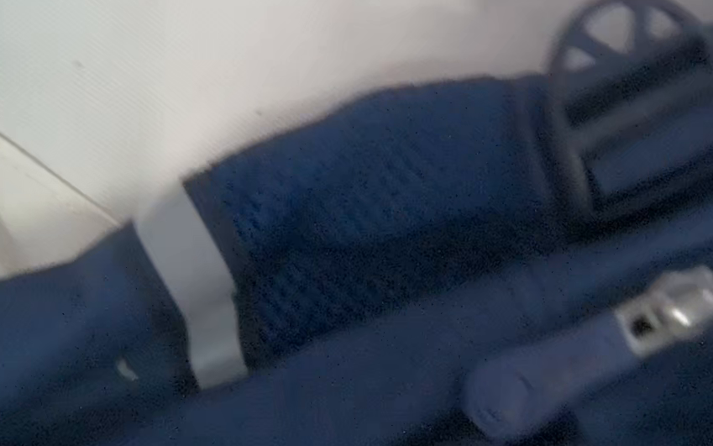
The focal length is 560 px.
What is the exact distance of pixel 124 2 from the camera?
0.470 ft

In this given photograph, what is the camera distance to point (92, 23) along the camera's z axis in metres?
0.14

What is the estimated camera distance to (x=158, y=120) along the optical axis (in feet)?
0.47

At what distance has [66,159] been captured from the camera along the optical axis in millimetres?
139

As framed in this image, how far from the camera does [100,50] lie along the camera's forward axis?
14.2 centimetres

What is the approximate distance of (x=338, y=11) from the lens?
0.494ft

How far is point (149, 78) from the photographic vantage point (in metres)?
0.14

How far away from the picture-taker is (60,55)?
0.460ft

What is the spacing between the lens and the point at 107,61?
142 millimetres

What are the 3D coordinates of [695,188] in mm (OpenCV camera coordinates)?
(70, -7, 117)
